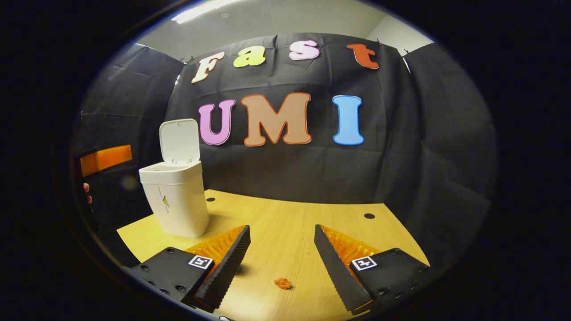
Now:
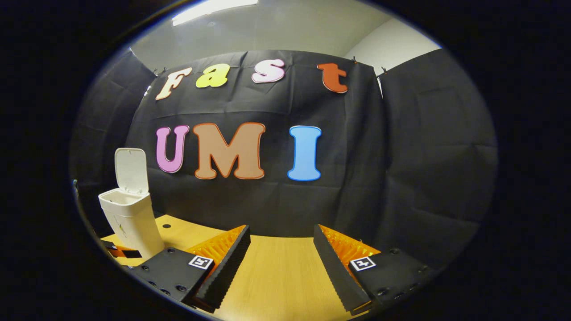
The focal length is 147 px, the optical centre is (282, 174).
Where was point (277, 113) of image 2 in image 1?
[320, 84]
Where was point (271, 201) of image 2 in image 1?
[319, 165]
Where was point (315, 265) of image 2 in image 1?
[360, 226]
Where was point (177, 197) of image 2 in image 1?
[223, 167]
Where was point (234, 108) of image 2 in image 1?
[278, 81]
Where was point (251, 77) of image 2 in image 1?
[288, 55]
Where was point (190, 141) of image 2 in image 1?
[236, 113]
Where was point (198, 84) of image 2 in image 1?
[236, 64]
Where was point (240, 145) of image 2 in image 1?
[288, 112]
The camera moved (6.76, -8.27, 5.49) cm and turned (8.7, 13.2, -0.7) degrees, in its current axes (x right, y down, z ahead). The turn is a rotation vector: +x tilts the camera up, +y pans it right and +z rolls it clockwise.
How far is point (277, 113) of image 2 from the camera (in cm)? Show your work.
Match in image 1: (320, 84)
Lens distortion: too large to triangulate
Depth ≈ 62.0 cm
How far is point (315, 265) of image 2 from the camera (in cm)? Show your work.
Match in image 1: (360, 226)
Lens distortion: too large to triangulate
Depth ≈ 45.7 cm
